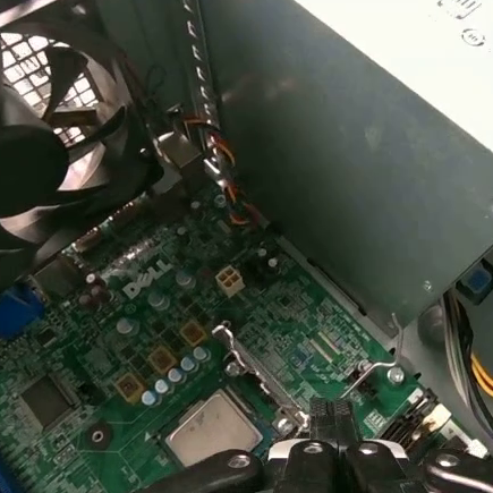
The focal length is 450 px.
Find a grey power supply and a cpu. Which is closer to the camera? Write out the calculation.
Grey power supply: pixel (400, 115), depth: about 12.0 cm
Cpu: pixel (213, 431), depth: about 20.0 cm
Compare the depths: 12.0 < 20.0
Answer: grey power supply
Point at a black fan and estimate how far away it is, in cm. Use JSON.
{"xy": [15, 138], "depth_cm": 13.6}
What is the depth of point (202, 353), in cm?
21.2
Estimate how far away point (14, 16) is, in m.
0.111
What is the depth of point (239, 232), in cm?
24.8
